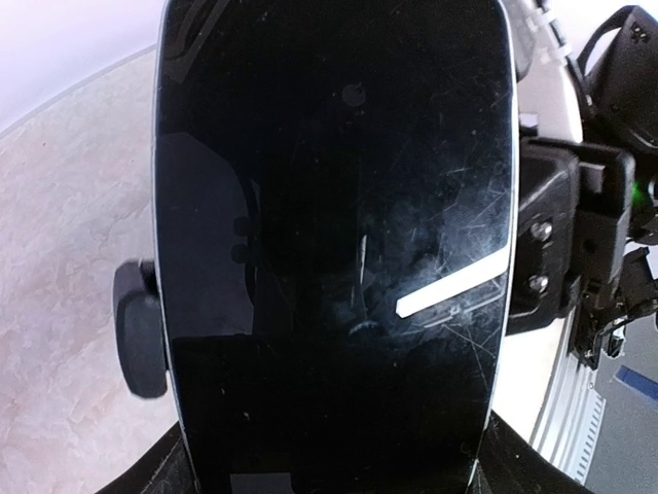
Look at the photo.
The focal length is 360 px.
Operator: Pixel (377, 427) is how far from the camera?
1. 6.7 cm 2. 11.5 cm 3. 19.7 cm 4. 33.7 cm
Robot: 1. 6.7 cm
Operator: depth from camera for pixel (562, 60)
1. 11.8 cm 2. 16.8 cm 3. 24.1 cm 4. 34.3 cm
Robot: 1. 11.8 cm
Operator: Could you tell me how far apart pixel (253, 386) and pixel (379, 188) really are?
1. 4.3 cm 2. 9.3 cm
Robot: 1. 4.3 cm
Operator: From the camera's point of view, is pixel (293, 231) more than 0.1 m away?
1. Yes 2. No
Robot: 2. No
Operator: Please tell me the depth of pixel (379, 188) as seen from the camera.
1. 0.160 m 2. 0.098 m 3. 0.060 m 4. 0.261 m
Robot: 3. 0.060 m
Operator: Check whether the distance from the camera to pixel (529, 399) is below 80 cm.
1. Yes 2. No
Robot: 1. Yes
